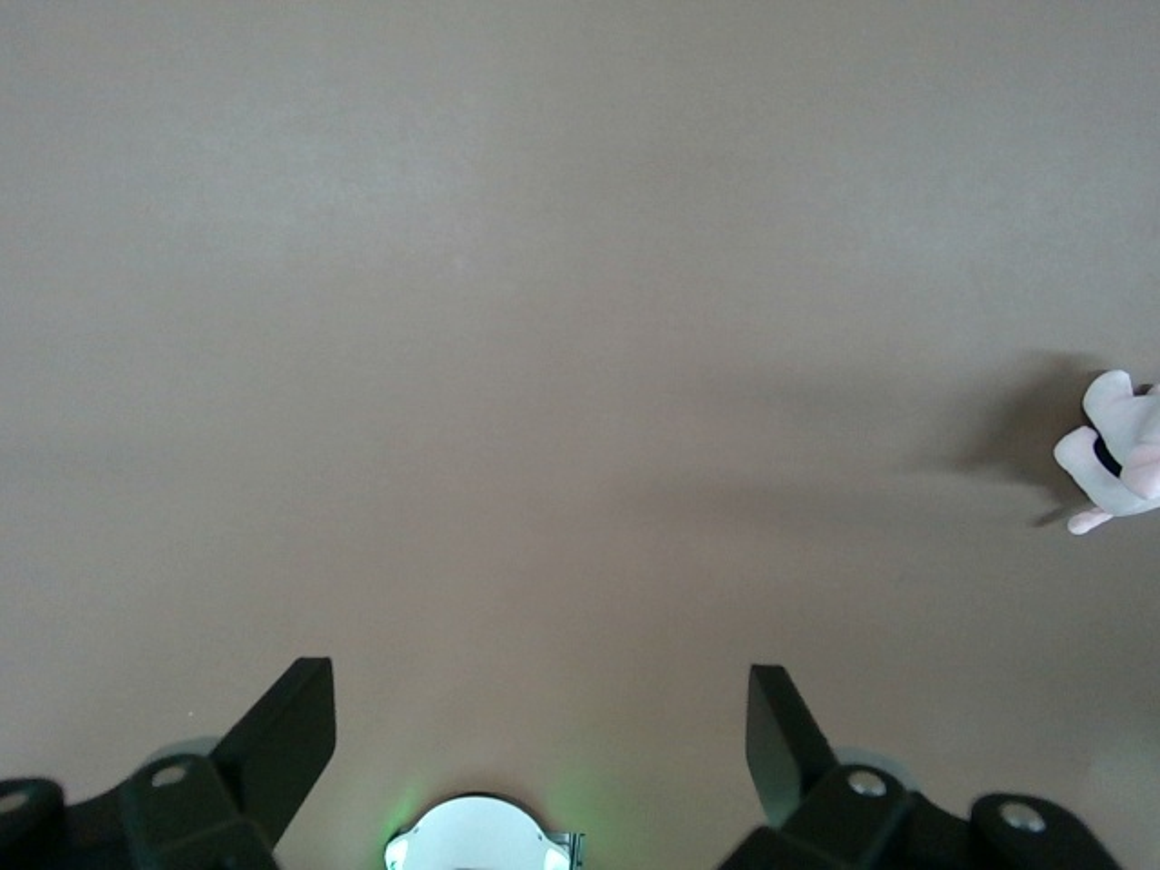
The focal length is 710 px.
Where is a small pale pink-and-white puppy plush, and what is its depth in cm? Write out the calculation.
Pixel: (1115, 454)
Edge pixels: (1106, 372), (1106, 521)
Size in pixels = 521 − 372 = 149 px
True size ≈ 12.6 cm
Distance = focal length × true size / size in pixels = 710 × 12.6 / 149 = 60.0 cm
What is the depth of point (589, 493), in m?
0.619
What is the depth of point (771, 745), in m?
0.131
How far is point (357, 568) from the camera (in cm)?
63.6
